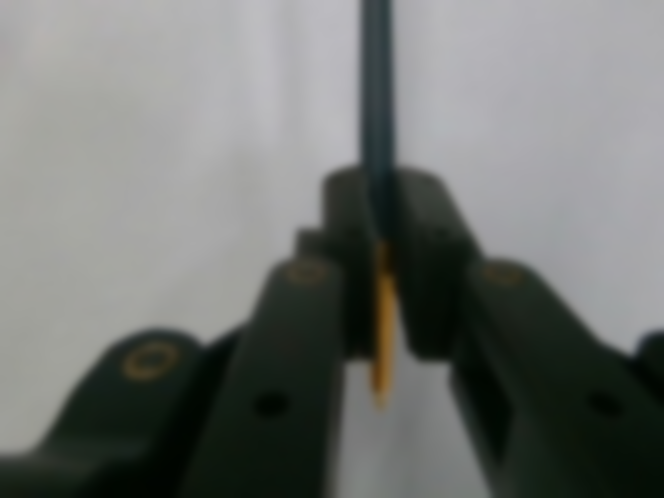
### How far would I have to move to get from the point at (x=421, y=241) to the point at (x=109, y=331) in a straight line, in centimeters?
10.5 cm.

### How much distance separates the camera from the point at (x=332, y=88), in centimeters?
14.9 cm.

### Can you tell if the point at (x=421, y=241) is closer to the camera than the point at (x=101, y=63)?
Yes.

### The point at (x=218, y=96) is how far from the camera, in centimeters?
14.7 cm.

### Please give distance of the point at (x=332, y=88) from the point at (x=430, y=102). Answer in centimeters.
3.3 cm.

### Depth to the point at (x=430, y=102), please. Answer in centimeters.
15.0 cm.

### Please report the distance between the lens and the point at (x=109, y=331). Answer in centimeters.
13.8 cm.

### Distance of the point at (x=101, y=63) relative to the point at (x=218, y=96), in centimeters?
3.9 cm.

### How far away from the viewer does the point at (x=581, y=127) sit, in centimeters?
15.1 cm.

